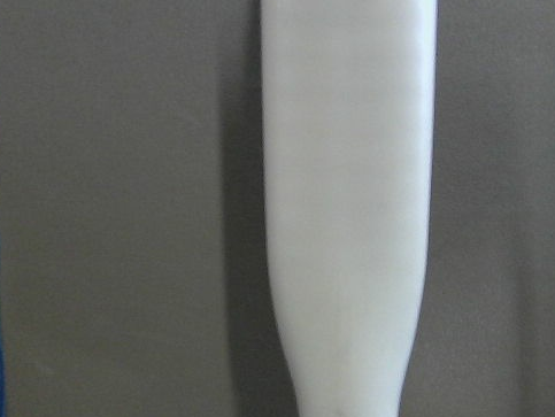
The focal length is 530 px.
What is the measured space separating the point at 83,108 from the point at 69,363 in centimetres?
9.9

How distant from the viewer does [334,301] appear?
96mm

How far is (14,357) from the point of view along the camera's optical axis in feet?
0.696

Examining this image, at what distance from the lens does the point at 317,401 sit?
9.9 cm

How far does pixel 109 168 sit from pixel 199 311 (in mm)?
65

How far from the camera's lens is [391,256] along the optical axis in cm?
9.7

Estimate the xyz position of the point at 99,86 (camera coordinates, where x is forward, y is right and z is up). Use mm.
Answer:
(202, -67, 46)

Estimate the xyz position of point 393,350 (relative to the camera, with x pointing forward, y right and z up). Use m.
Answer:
(0.098, 0.022, -0.026)

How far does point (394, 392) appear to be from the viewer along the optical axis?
3.94 inches

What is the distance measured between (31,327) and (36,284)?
17 mm

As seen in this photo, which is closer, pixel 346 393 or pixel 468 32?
pixel 346 393

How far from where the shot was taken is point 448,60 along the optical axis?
0.193 m

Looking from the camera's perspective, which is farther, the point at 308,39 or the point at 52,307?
the point at 52,307

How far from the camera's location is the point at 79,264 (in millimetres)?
208

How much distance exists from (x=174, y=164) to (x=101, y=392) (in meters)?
0.093

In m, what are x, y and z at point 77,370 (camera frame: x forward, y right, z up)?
(0.211, -0.078, -0.063)

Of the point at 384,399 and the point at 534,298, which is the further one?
the point at 534,298

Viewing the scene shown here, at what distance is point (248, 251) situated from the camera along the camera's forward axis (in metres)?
0.203

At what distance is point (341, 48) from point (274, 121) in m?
0.019

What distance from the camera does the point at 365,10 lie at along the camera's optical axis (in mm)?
93

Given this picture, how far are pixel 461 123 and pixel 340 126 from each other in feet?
0.381
